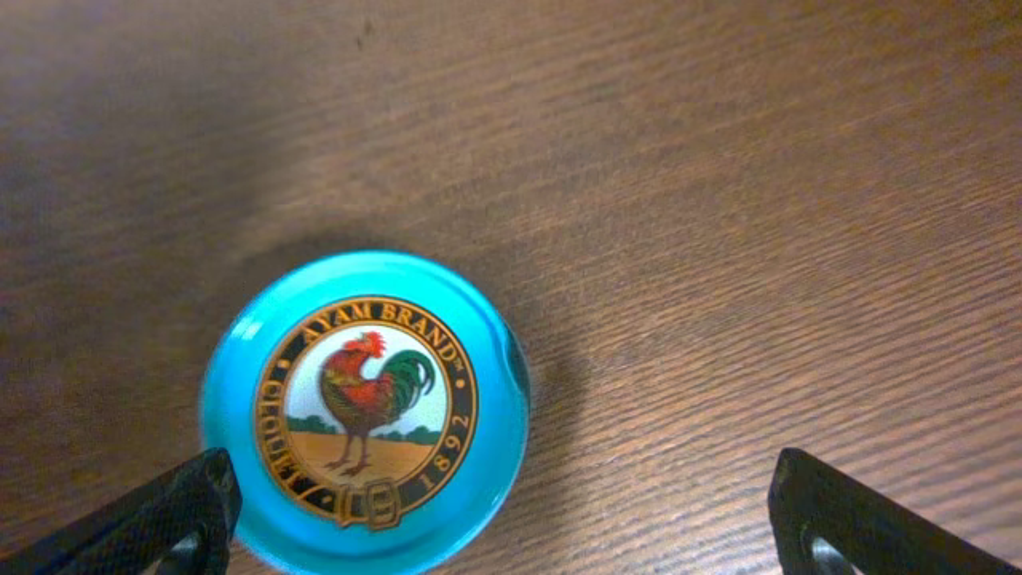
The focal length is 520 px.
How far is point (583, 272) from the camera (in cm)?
16.0
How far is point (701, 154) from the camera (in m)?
0.173
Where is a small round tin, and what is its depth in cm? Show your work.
Position in the image: (368, 388)
Edge pixels: (203, 412), (527, 412)
Apparent span = 527 - 203 = 324 px
True span: about 7.1 cm
Depth = focal length * true span / apparent span = 520 * 7.1 / 324 = 11.4 cm
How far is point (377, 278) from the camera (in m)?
0.122
